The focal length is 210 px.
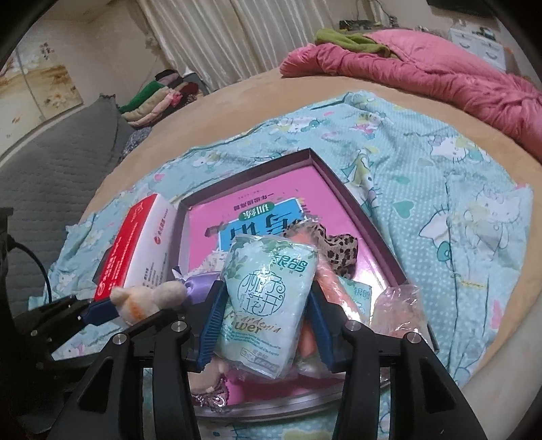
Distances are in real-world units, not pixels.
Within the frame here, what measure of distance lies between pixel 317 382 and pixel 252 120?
0.62m

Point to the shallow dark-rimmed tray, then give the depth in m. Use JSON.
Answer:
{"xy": [356, 207], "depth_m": 0.205}

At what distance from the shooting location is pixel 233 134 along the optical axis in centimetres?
53.0

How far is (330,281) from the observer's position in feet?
0.41

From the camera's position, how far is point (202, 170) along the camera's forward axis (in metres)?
0.45

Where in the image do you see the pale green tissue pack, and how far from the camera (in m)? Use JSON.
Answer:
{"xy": [267, 298], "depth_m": 0.101}

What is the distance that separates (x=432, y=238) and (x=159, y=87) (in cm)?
208.5

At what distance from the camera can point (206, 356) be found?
0.233 feet

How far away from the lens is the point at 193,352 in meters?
0.07

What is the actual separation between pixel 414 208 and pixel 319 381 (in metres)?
0.21

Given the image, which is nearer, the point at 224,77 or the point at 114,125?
the point at 114,125

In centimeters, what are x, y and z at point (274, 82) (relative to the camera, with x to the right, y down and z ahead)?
(3.6, -77.5, 88.8)

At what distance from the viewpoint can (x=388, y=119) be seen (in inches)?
12.44

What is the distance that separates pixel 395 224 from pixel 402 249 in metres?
0.03

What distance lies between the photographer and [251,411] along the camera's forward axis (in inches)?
4.73

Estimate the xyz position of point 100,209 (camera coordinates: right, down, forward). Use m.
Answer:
(-0.629, -0.084, 0.603)

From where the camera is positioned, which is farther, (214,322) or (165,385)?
(214,322)

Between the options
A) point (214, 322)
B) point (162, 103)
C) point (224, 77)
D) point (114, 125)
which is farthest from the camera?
point (224, 77)

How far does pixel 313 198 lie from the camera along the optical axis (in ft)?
0.87
